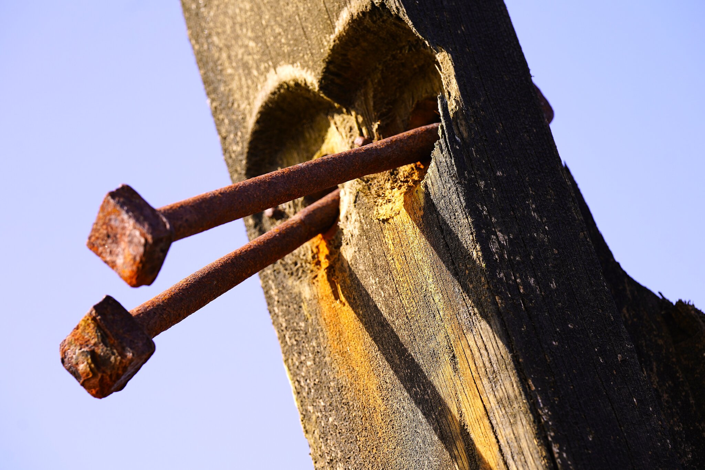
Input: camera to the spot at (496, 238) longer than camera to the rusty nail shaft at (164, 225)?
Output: yes
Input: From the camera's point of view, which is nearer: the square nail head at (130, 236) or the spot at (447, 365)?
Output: the square nail head at (130, 236)
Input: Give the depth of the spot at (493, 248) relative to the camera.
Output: 49.9 centimeters
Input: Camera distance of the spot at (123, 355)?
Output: 43.3 centimeters
